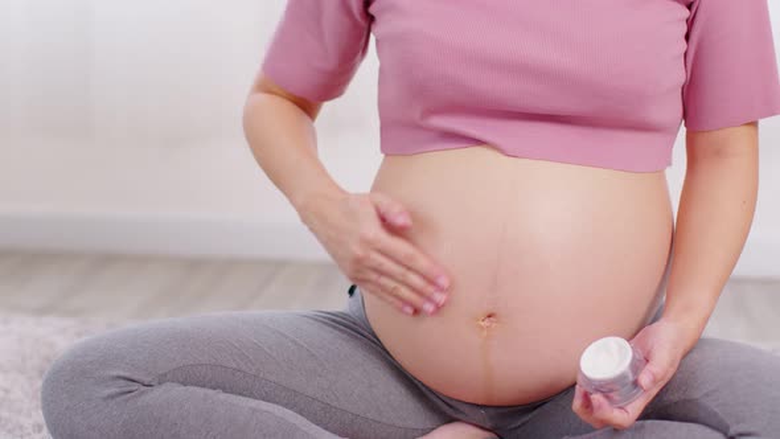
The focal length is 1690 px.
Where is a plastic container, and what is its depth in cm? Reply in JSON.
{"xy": [612, 369], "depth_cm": 156.2}
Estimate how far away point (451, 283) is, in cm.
172.7
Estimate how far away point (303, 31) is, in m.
1.875
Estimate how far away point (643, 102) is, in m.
1.731
